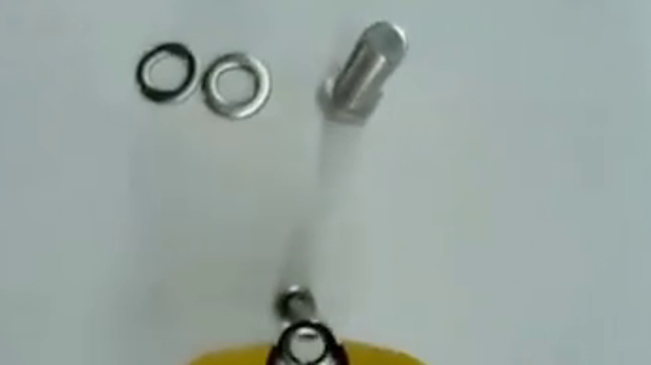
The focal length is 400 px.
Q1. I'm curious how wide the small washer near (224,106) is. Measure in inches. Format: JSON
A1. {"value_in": 1.4}

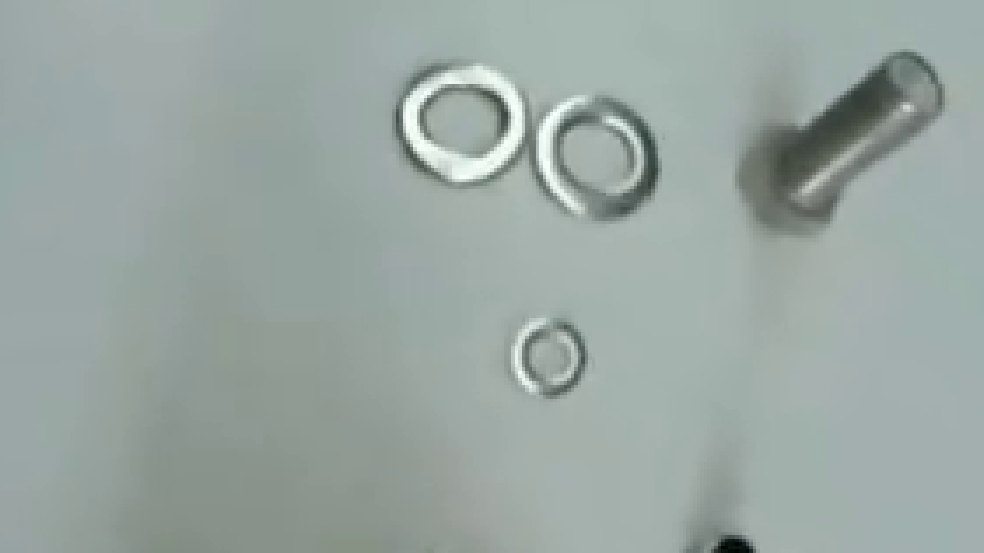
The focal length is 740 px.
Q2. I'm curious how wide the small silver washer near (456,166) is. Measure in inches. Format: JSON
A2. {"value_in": 1.3}

